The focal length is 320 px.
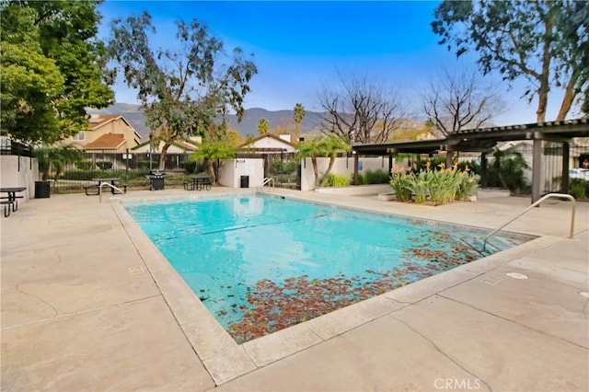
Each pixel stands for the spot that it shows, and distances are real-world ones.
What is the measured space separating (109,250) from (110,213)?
158 inches

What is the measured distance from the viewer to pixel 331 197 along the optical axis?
1284cm

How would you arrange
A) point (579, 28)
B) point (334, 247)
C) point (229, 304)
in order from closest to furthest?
point (229, 304) < point (334, 247) < point (579, 28)

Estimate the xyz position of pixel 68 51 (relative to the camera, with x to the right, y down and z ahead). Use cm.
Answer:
(-1018, -653, 1455)

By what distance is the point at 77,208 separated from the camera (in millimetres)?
9344

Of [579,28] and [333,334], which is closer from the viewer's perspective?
[333,334]

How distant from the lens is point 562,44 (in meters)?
16.1

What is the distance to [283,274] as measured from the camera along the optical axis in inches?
195

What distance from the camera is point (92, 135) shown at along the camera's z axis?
3538cm

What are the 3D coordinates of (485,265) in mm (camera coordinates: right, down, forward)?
(2614, 951, 4418)

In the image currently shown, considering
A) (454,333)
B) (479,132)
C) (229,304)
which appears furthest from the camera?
(479,132)

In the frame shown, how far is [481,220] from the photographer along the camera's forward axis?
790cm

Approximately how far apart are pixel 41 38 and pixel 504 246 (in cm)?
1840

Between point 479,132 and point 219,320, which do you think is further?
point 479,132

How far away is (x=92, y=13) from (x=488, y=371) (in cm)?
1967

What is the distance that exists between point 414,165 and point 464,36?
987cm

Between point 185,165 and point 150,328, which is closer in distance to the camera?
point 150,328

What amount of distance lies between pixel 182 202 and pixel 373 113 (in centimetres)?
1841

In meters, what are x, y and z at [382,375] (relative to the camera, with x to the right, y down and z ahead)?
(0.55, 1.13, 2.03)

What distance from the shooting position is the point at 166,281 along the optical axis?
3.71 meters

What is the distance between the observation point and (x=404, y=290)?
11.7 feet

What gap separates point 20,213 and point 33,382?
820 cm

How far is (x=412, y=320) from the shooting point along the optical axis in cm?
280
